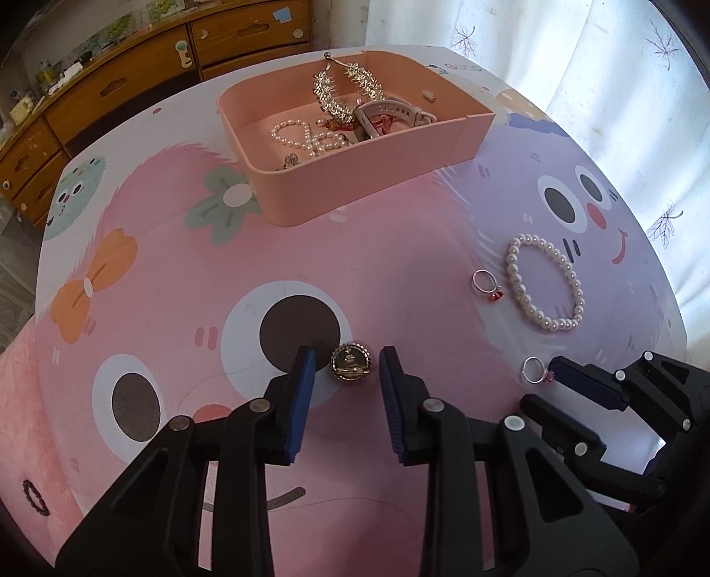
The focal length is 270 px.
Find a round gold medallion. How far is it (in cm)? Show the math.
Position in the image: (349, 361)
Edges: (331, 362), (370, 362)
Size in the image = 370 − 331 = 39 px
Physical size ≈ 1.9 cm
Distance = focal length × physical size / size in the image = 270 × 1.9 / 39 = 13.2 cm
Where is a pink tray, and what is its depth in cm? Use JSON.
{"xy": [319, 185], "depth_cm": 14.1}
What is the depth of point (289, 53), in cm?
59.6
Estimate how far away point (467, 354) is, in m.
0.135
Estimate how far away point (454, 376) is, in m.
0.130
